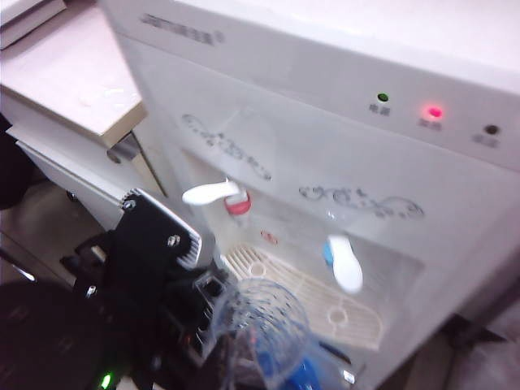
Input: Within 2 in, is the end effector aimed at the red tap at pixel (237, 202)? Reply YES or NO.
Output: NO.
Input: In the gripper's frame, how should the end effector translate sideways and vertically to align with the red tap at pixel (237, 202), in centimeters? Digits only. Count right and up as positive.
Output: [-2.1, -10.2]
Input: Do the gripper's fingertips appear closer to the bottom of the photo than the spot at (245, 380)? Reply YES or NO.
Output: NO.
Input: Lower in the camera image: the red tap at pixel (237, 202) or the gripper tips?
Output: The gripper tips.
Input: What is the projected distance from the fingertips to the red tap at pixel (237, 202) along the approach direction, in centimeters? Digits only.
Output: 22.2
